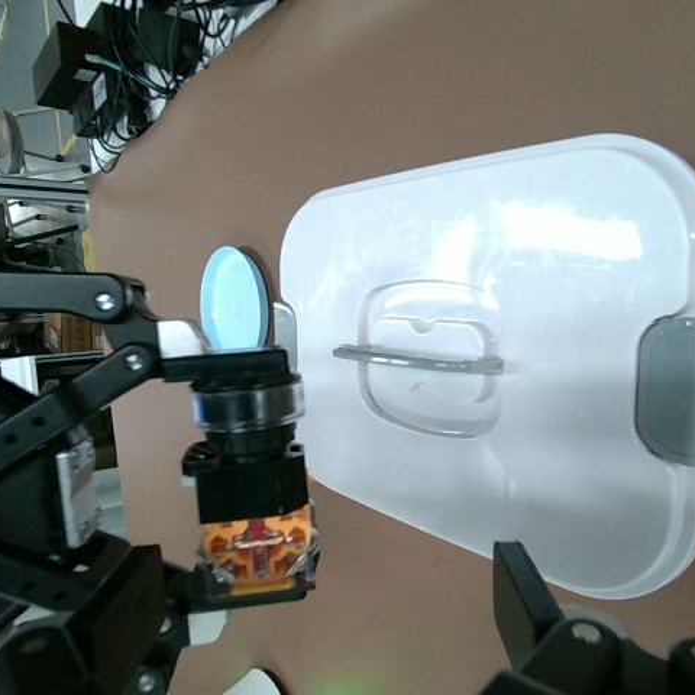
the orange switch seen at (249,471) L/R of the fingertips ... Left
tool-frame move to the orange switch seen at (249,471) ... Left 1.0 inches, up 0.8 inches, forward 0.4 inches
